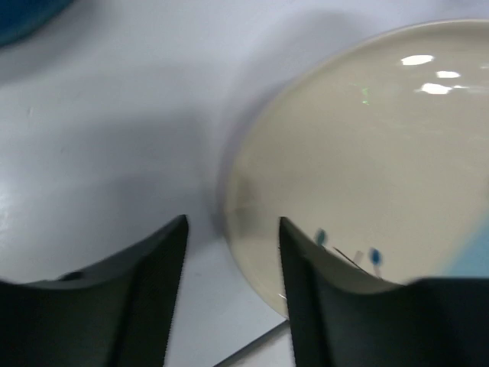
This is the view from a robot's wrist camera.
Which way should I jog the tool to line it up with the cream plate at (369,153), left or right?
A: right
B: left
Answer:
A
After going 20 mm forward, am I still short of the cream plate?
A: Yes
B: No
Answer:
A
